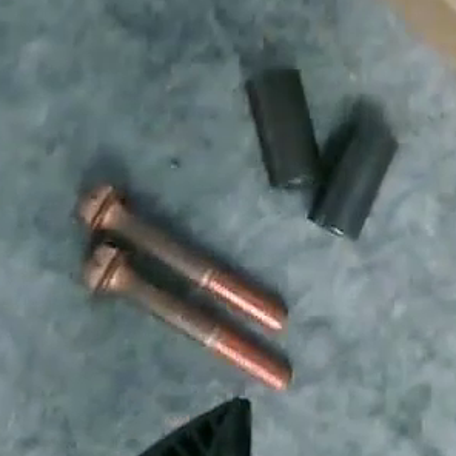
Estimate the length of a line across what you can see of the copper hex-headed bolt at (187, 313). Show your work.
Physical span ~ 7.1 cm
Endpoints: (89, 261), (290, 369)
Apparent span = sqrt((290 - 89)**2 + (369 - 261)**2) = 228 px
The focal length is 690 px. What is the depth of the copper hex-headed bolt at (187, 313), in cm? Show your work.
Depth = focal length * physical span / apparent span = 690 * 7.1 / 228 = 21.5 cm
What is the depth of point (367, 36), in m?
0.217
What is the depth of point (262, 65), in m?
0.218
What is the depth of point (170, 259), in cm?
21.7
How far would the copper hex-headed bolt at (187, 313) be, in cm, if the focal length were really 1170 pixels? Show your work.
Depth = focal length * physical span / apparent span = 1170 * 7.1 / 228 = 36.4 cm
